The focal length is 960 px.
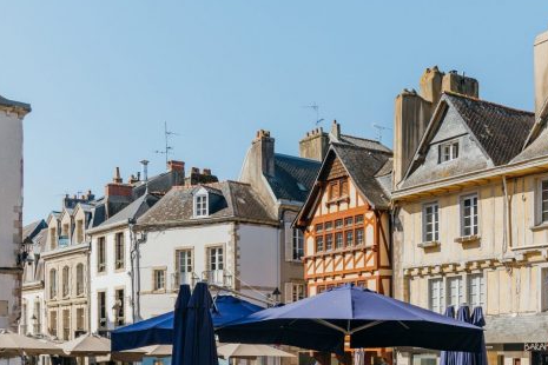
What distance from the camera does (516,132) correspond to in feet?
102

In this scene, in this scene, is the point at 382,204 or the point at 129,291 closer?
the point at 382,204

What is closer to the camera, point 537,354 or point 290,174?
point 537,354

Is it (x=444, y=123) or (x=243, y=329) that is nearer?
(x=243, y=329)

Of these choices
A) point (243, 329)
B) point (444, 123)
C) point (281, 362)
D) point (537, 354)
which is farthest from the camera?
point (281, 362)

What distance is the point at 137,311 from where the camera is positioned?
41371mm

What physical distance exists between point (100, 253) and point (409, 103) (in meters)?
18.6

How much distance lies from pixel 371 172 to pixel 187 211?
9658 mm

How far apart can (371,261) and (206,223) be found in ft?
29.9

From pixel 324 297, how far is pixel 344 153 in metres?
22.6

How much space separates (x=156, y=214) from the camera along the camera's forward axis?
42.0m

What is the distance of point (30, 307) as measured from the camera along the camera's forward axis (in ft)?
178

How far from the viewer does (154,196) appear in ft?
147

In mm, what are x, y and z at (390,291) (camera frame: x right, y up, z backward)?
(4057, -3786, -32968)

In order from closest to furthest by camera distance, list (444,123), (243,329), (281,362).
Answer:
(243,329) → (444,123) → (281,362)

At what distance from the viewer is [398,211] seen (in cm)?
3296

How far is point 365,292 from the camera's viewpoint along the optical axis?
41.0ft

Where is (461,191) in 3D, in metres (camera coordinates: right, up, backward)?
(5.97, -0.28, -30.33)

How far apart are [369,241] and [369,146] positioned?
10.1 meters

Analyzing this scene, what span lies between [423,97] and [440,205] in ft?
16.6

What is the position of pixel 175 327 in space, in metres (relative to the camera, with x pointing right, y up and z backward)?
(-1.24, -1.83, -11.99)

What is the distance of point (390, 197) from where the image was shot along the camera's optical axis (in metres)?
32.9

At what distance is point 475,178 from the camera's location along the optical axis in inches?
1148
